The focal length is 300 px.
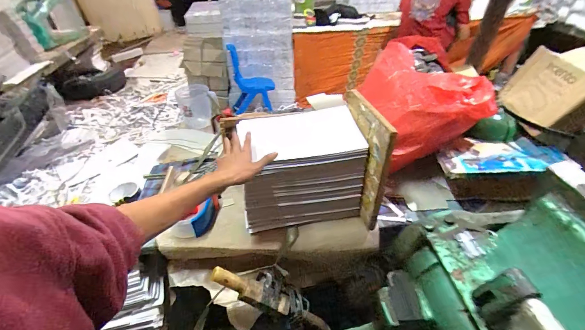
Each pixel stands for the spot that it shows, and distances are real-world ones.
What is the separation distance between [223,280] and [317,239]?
0.249 m

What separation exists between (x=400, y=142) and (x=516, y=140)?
1.093ft

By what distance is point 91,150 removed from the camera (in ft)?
6.918

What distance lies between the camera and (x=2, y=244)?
0.216 metres

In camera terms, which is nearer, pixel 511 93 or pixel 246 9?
pixel 511 93

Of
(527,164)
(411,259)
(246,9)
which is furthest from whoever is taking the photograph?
(246,9)

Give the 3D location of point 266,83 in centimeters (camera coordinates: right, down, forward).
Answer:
(-19.1, -58.4, 213.5)

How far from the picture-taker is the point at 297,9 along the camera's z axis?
2389 mm

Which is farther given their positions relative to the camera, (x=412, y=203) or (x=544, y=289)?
(x=412, y=203)

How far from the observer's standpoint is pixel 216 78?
2271mm

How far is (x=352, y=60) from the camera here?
2.535m

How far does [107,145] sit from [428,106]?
2172 mm

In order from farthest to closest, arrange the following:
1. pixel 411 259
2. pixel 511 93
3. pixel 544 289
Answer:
pixel 511 93
pixel 411 259
pixel 544 289

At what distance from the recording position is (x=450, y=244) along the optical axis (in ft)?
1.801

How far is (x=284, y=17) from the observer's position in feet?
7.053

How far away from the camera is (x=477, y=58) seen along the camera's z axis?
126.6cm

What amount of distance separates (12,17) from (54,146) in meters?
0.813

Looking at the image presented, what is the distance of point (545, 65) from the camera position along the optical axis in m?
0.825

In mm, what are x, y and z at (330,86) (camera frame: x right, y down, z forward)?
(347, -717, 2704)

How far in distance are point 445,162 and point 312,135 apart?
0.375 metres

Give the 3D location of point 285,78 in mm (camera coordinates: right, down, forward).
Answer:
(-55, -698, 2393)

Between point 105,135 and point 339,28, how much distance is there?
1.958 metres

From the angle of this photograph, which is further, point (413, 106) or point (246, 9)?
point (246, 9)
